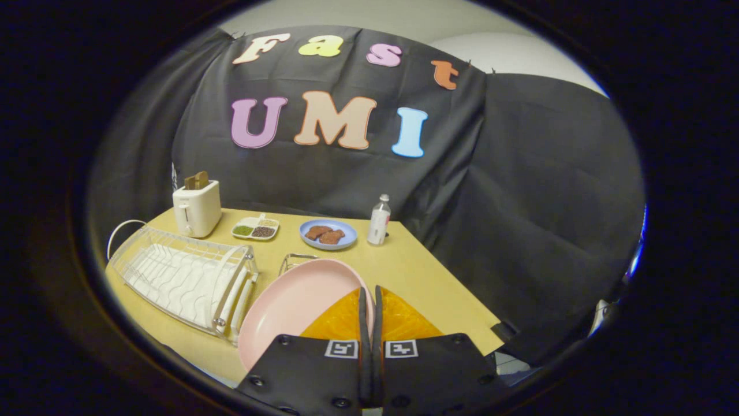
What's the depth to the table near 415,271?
56.1 centimetres.
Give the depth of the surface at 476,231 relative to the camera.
93.3 centimetres.
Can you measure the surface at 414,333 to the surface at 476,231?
102.0 centimetres.
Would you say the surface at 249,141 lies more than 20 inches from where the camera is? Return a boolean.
True
